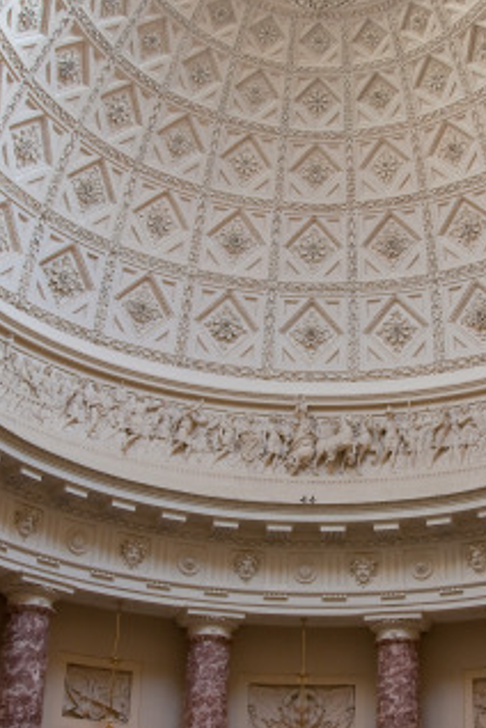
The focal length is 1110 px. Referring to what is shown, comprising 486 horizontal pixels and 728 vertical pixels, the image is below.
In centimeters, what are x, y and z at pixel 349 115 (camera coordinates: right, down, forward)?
(239, -551, 2474)

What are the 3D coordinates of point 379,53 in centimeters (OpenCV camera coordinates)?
(300, -678, 2434)

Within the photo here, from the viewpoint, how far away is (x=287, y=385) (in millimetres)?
24113

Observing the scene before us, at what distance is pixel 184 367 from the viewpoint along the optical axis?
78.0ft

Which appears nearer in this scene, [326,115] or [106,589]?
[106,589]

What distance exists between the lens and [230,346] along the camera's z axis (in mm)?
24289

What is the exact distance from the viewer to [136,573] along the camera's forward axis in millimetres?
21384

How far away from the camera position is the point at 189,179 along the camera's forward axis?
2442cm

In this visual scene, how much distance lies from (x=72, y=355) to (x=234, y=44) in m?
7.72

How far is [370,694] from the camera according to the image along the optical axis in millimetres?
22152

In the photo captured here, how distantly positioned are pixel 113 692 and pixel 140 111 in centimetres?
1186

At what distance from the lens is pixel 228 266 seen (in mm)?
24686

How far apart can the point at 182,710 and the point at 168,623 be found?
5.72ft

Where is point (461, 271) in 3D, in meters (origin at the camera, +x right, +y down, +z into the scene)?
(4.73, -2.00, 23.78)

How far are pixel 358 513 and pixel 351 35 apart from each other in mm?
10531

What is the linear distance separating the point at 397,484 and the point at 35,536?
728cm

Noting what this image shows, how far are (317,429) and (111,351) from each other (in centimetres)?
457

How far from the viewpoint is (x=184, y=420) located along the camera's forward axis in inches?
909

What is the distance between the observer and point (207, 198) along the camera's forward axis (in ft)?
80.7
